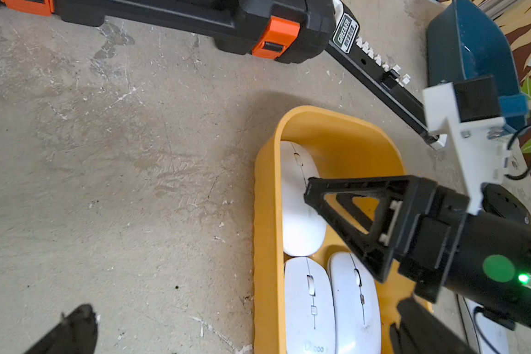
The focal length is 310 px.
Is the white mice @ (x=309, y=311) farther right than the robot hand?

Yep

quick one: does the yellow bin @ (x=352, y=150) have to move left or right to line up with the gripper?

Left

Which way along the left-right axis of the frame is the white mouse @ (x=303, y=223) from the hand?

Right

